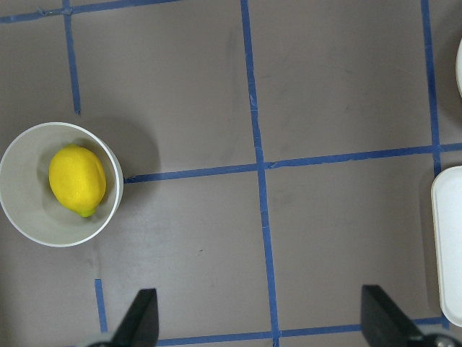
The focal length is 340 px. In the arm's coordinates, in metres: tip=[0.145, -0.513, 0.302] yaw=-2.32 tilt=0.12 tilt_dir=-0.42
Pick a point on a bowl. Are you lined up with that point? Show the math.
Bowl: at (29, 216)
Going straight down, the gripper lands at: (250, 215)
Offset right in the picture ≈ -0.287 m
Offset up in the picture ≈ 0.008 m
Picture right, in the arm's axes = (cos(yaw), sin(yaw)) = (cos(-2.32), sin(-2.32)) = (-0.681, -0.732)
Picture up, in the arm's axes = (-sin(yaw), cos(yaw)) = (0.732, -0.681)
Move = offset right · picture right + offset up · picture up = -0.287 · (-0.681, -0.732) + 0.008 · (0.732, -0.681) = (0.201, 0.205) m
Goal = tip + move = (0.145, -0.513) + (0.201, 0.205) = (0.346, -0.308) m
Length of the move = √(0.201² + 0.205²) = 0.287 m
Lined up (within 0.02 m)? 0.287 ≥ 0.02, so no
